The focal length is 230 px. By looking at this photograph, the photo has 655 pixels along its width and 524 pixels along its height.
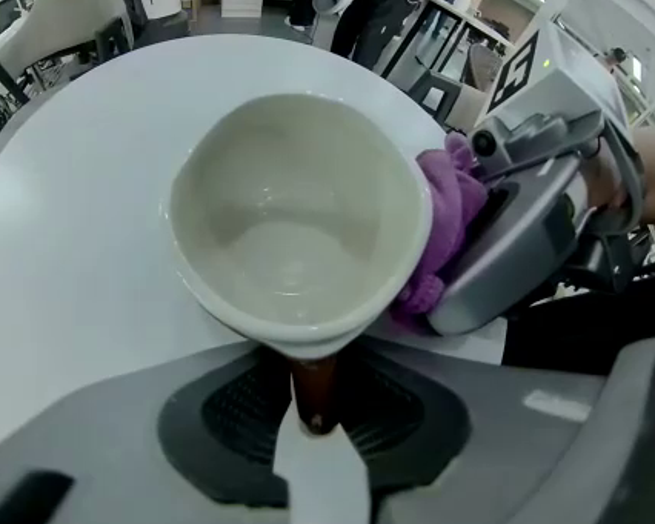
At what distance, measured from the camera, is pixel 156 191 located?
0.458 feet

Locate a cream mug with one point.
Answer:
(295, 218)

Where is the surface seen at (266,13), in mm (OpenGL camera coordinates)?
(-571, 2558, -1525)

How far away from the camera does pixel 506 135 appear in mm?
121

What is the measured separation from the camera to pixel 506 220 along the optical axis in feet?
0.275

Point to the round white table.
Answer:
(79,235)

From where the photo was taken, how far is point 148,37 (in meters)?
0.852

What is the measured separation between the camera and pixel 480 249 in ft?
0.277

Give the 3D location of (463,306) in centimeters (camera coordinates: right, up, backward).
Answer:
(5.4, -1.9, -8.8)

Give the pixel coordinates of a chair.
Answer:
(62, 13)

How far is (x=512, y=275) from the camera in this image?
81 mm

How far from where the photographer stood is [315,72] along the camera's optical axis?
220 millimetres

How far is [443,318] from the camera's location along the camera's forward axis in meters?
0.092
